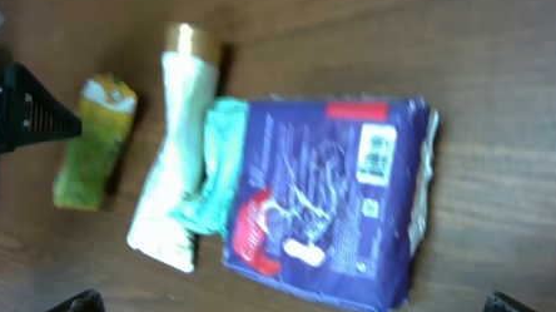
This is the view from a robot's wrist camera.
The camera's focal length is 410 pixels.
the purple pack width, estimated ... 0.124 metres
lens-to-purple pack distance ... 0.245 metres
